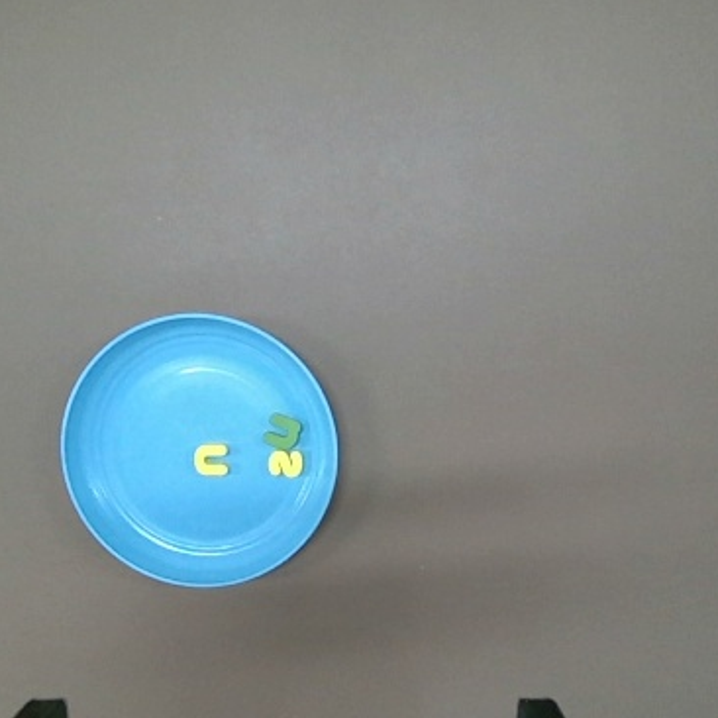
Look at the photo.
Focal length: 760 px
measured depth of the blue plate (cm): 55.8
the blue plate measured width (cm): 19.7
